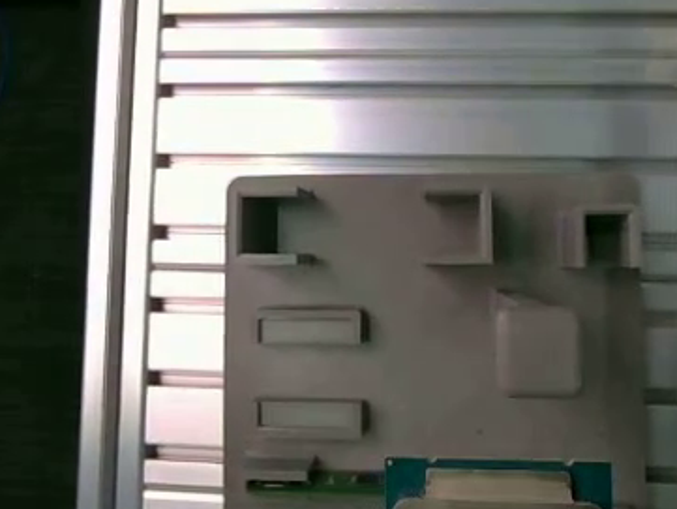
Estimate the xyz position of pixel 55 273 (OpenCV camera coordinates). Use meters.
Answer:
(-0.474, 0.030, 1.278)

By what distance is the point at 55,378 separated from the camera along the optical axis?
128.4cm

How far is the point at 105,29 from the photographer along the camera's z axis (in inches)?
16.39

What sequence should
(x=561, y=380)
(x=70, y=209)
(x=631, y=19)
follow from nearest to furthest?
(x=561, y=380) < (x=631, y=19) < (x=70, y=209)

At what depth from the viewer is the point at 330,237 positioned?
0.396 metres

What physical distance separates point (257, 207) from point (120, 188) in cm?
9.0

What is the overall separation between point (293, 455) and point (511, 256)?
154mm

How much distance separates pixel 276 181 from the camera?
39.4 centimetres

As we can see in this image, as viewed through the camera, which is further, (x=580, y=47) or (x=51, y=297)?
(x=51, y=297)

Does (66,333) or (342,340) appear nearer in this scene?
(342,340)

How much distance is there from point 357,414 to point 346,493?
0.039 meters

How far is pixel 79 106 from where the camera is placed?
1264mm

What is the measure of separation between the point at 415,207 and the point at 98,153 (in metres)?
0.179

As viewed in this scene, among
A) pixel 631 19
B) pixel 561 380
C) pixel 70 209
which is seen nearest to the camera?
pixel 561 380

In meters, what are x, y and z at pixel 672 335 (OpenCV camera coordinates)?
(0.172, 0.042, 0.378)

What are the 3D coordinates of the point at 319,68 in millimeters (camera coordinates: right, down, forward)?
(-10, -102, 403)

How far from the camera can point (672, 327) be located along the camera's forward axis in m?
0.377

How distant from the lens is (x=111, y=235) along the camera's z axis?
1.361ft

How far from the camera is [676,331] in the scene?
0.377 m

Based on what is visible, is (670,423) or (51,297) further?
(51,297)

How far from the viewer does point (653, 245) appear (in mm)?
377

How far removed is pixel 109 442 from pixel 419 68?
0.867 feet

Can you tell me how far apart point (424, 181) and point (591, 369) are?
0.422 ft
